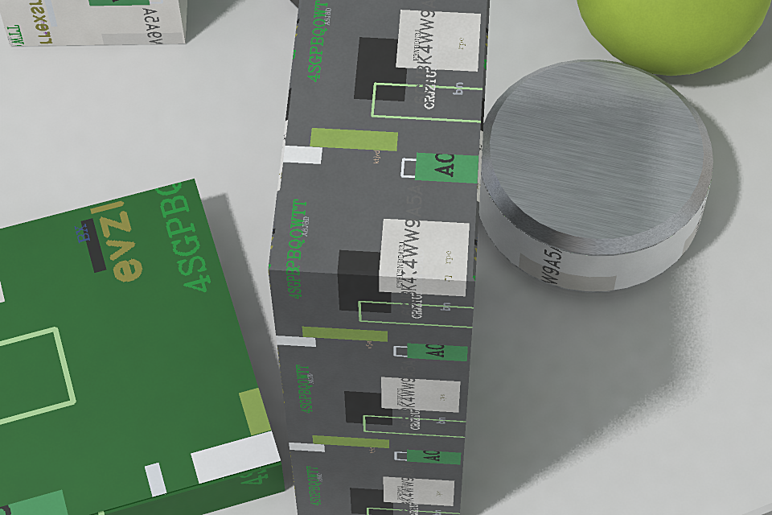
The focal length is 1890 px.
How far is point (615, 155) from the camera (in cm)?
68.1
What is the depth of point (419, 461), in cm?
60.2
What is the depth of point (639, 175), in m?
0.68
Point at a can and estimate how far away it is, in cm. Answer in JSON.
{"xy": [593, 175], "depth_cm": 67.7}
